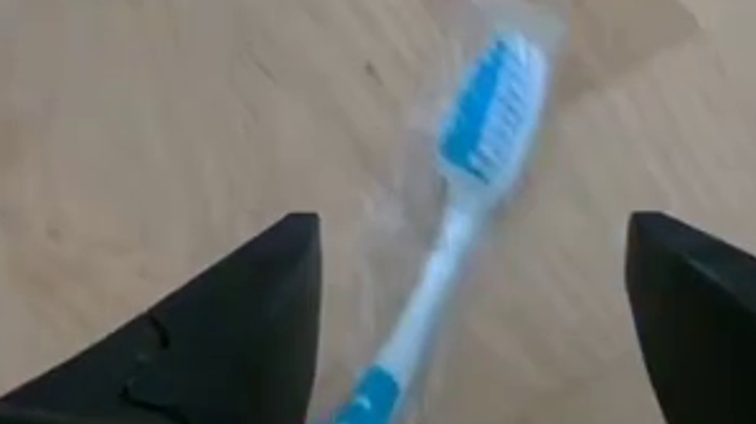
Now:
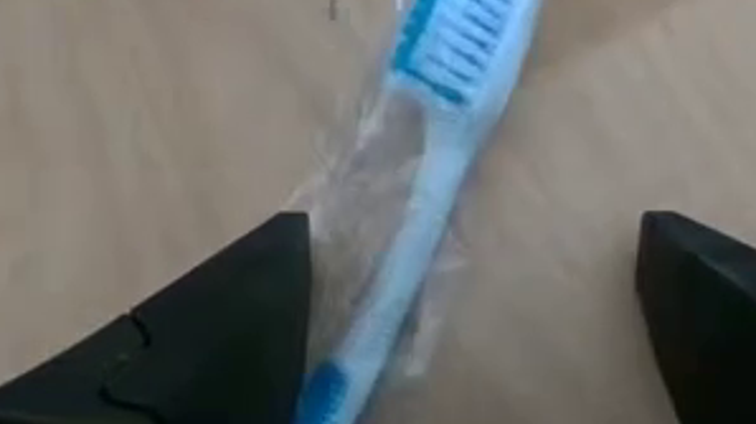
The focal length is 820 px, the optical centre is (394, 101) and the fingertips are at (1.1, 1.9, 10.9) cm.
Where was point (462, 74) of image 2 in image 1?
[490, 161]
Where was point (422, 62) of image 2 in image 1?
[463, 153]
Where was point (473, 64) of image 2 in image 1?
[498, 153]
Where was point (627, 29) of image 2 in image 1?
[600, 90]
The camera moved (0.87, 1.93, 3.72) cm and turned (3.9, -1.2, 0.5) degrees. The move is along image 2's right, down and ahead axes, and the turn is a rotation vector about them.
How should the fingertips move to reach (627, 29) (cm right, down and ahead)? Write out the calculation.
In image 1: (600, 90)
Lens distortion: small
Corrected for the turn = (600, 90) rotated by (-3.9, 1.2, -0.5) degrees = (619, 144)
Shift in y = 144 - 29 = 115 px
Pixels from centre = 144 - 101 = 43 px
Depth = (focal length * move down - pixels from centre * move ahead) / shift = (820 * 1.93 - 43 * 3.72) / 115 = (1582.6 - 159.96) / 115 = 1422.64 / 115 = 12.4 cm
Right of the camera = (x - centre x) * depth / focal length = (627 - 394) * 12.4 / 820 = 3.5 cm
Down from the camera = (y - centre y) * depth / focal length = (29 - 101) * 12.4 / 820 = -1.1 cm
From the fingertips = (right, down, depth) - fingertips = (3.5, -1.1, 12.4) - (1.1, 1.9, 10.9) = (2.4, -3.0, 1.5) cm
Is that point where the fingertips would close? no
